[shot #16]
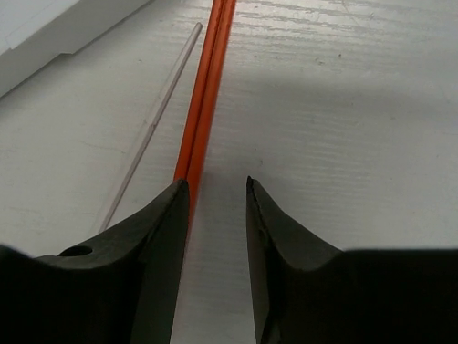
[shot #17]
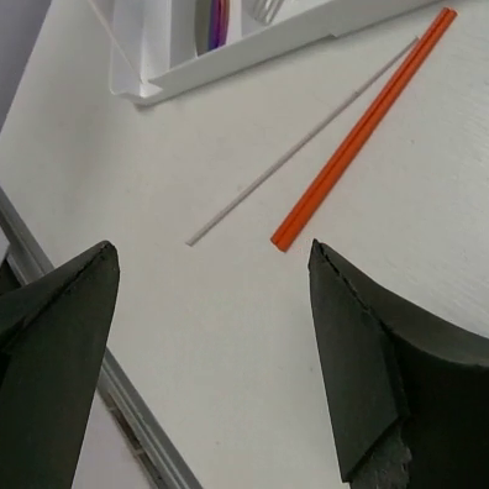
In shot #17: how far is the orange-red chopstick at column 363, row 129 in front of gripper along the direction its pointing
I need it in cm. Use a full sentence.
For the fingertips to be even with the orange-red chopstick at column 363, row 129, the arm must advance 15.5 cm.

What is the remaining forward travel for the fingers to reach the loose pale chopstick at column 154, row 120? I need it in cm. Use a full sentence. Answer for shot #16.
The approach-axis offset between the TCP and the loose pale chopstick at column 154, row 120 is 3.4 cm.

